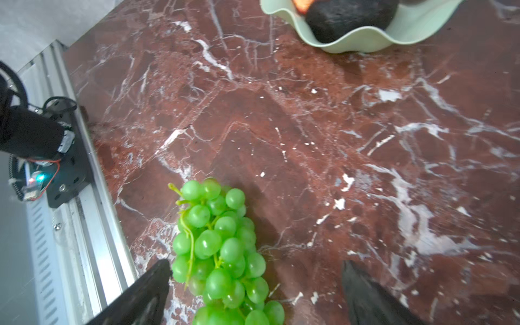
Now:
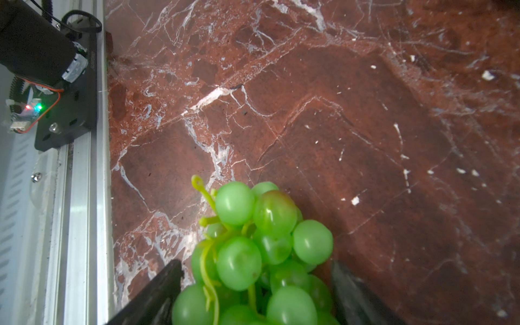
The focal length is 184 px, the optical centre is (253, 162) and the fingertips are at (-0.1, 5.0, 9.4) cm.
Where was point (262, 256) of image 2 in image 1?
[210, 210]
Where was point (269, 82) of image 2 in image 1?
[206, 119]
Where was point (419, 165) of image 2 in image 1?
[289, 146]
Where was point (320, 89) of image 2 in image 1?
[236, 117]
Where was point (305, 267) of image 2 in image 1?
[236, 212]
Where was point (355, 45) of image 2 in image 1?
[251, 86]
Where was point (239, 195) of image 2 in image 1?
[192, 185]
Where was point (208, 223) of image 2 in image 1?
[181, 204]
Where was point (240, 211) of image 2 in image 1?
[194, 192]
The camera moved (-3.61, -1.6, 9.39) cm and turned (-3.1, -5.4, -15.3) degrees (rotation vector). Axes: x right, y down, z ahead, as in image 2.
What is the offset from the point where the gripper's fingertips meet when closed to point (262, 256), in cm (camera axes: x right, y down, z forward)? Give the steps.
In image 1: (210, 210)
Lens distortion: small
With the camera's turn undone = (210, 210) rotated by (3.1, 5.4, 15.3) degrees = (219, 188)
Disparity in y = 188 - 256 = -68 px
Pixels from centre = 188 - 162 = 26 px
Depth = (focal length × move down - pixels from centre × move ahead) / disparity = (184 × (-1.6) - 26 × 9.39) / (-68) = (-294.4 - 244.14) / (-68) = -538.54 / (-68) = 7.9 cm
Right of the camera ≈ 0.4 cm
Down from the camera ≈ 3.8 cm
From the fingertips = (right, down, depth) - fingertips = (0.4, 3.8, 7.9) - (-0.1, 5.0, 9.4) = (0.5, -1.2, -1.5) cm
Would closing now pinch that exact spot? no
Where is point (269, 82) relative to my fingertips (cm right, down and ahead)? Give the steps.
In image 1: (206, 119)
Lens distortion: small
With the camera's turn undone = (206, 119) rotated by (3.1, 5.4, 15.3) degrees = (238, 101)
Disparity in x = 238 - 269 = -31 px
Pixels from centre = 238 - 253 = -15 px
Depth = (focal length × move right - pixels from centre × move ahead) / disparity = (184 × (-3.61) - (-15) × 9.39) / (-31) = (-664.24 - (-140.85)) / (-31) = -523.39 / (-31) = 16.9 cm
Right of the camera ≈ 1.5 cm
Down from the camera ≈ -6.9 cm
From the fingertips = (right, down, depth) - fingertips = (1.5, -6.9, 16.9) - (-0.1, 5.0, 9.4) = (1.6, -11.9, 7.5) cm
Would closing now pinch that exact spot? no
